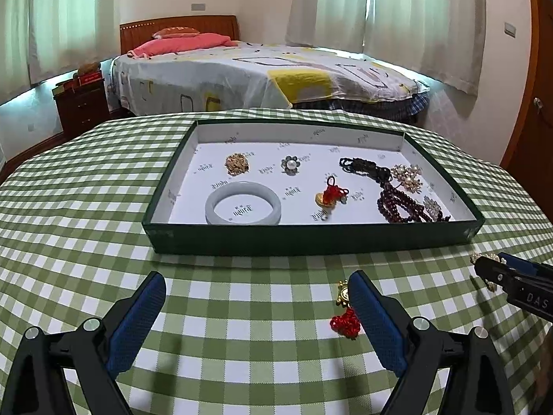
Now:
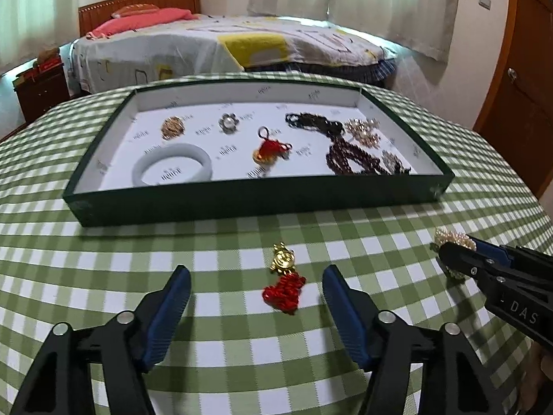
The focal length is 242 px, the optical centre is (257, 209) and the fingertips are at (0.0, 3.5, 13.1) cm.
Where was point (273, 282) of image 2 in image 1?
[339, 312]
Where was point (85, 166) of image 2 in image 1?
[159, 196]
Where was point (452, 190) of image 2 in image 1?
[482, 231]
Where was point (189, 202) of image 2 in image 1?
[266, 241]
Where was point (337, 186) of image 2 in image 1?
[389, 232]
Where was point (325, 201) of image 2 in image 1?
[379, 244]
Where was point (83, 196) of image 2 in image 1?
[165, 227]
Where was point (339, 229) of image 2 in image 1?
[390, 268]
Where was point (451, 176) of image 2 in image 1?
[482, 221]
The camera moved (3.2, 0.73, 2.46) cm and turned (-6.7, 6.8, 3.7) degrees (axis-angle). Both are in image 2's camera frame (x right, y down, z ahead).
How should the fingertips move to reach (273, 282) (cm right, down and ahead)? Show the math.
Same point in image 1: (339, 312)
Lens distortion: too large to triangulate
Estimated depth ≈ 13.7 cm
Right of the camera ≈ 0.9 cm
Down from the camera ≈ 4.3 cm
From the fingertips = (right, down, depth) − fingertips = (0.9, 4.3, 13.7) − (0.0, 3.5, 13.1) = (0.9, 0.8, 0.6) cm
Is that point where the fingertips would close? yes
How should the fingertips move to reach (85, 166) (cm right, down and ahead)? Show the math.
Same point in image 1: (159, 196)
Lens distortion: too large to triangulate
Estimated depth ≈ 15.7 cm
Right of the camera ≈ -14.0 cm
Down from the camera ≈ -3.4 cm
From the fingertips = (right, down, depth) − fingertips = (-14.0, -3.4, 15.7) − (0.0, 3.5, 13.1) = (-14.0, -6.9, 2.6) cm
Is that point where the fingertips would close? no
